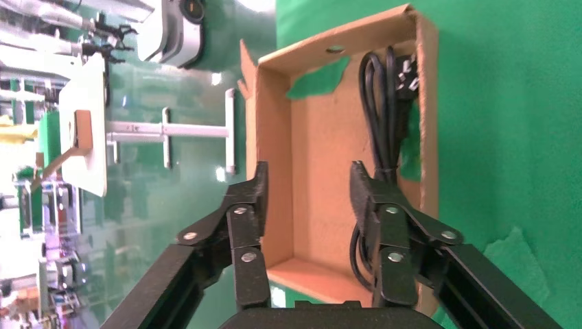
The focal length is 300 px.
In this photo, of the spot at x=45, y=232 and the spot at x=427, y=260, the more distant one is the spot at x=45, y=232.
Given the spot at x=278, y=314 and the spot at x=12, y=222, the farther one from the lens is the spot at x=12, y=222.
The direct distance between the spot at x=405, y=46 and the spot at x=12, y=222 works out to 152.0 inches.
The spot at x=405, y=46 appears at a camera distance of 10.2 inches.
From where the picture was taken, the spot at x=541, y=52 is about 7.8 inches away.
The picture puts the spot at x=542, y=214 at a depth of 8.0 inches.
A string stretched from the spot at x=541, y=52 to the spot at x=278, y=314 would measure 9.4 inches.
